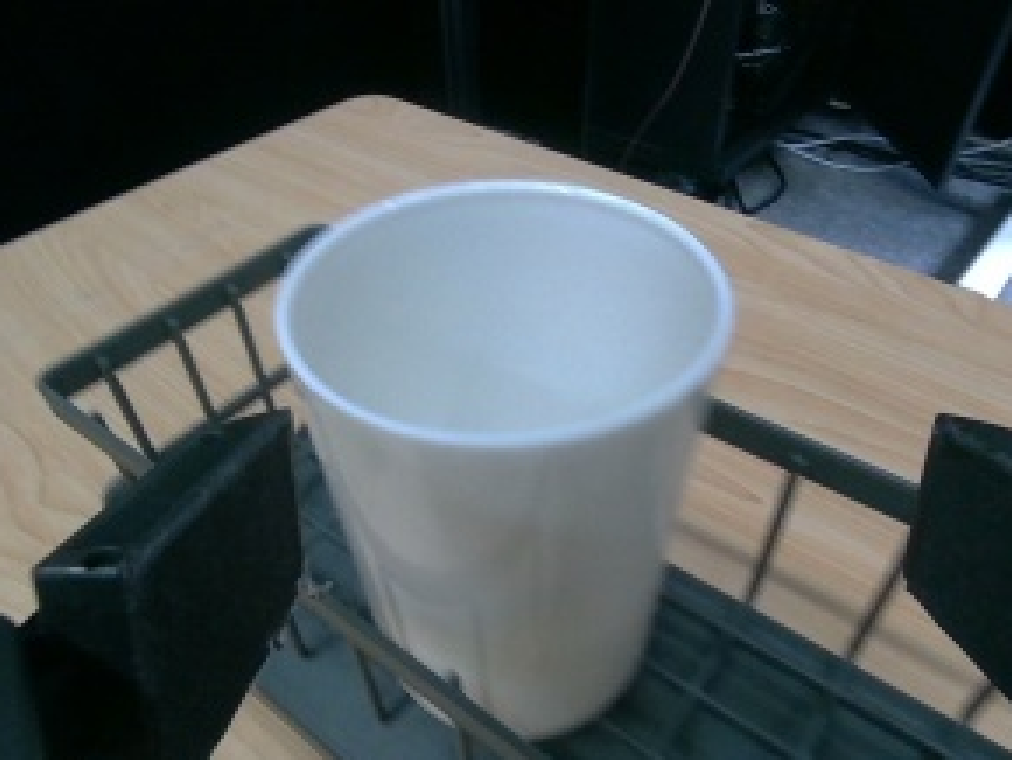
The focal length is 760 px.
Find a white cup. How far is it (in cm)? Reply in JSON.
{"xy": [506, 309], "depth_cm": 16.3}
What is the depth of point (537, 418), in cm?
17.9
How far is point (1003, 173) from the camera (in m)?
1.767
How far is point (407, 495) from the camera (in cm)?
11.2
